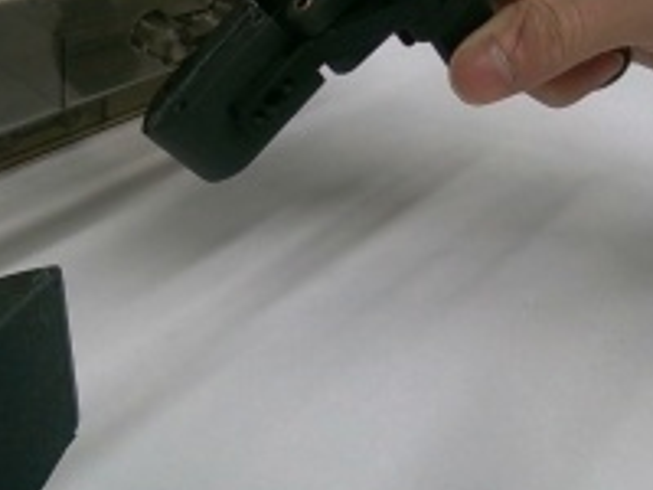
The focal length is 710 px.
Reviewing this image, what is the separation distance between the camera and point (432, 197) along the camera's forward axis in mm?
292

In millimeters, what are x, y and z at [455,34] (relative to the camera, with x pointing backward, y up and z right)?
(-181, 54, 33)

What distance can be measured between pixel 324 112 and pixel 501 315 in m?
0.133

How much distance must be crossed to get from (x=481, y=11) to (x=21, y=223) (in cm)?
16.0

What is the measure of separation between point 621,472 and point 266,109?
144mm

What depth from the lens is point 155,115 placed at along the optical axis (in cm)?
17.2

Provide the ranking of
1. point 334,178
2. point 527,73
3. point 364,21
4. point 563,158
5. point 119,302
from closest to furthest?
point 364,21 < point 527,73 < point 119,302 < point 334,178 < point 563,158

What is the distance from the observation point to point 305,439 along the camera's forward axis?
0.632 feet

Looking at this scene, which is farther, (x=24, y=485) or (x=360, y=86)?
(x=360, y=86)

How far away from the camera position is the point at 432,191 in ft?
0.966

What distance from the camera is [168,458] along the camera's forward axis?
0.593 ft

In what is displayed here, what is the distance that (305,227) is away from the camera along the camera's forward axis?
0.262 meters

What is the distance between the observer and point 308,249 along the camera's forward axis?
0.829ft

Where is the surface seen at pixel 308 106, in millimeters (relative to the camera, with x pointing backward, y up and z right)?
(-327, 64, -8)

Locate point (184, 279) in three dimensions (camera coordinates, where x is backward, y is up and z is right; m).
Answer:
(-0.231, -0.011, -0.045)

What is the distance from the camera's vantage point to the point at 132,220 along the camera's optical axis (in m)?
0.248

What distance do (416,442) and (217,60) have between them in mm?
115

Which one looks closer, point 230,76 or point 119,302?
point 230,76

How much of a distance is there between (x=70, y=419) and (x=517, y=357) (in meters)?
0.174

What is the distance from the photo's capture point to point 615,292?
266 mm

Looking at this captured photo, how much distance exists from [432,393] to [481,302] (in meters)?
0.049

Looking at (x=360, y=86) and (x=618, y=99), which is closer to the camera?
(x=360, y=86)

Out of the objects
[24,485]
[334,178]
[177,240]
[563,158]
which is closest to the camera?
[24,485]
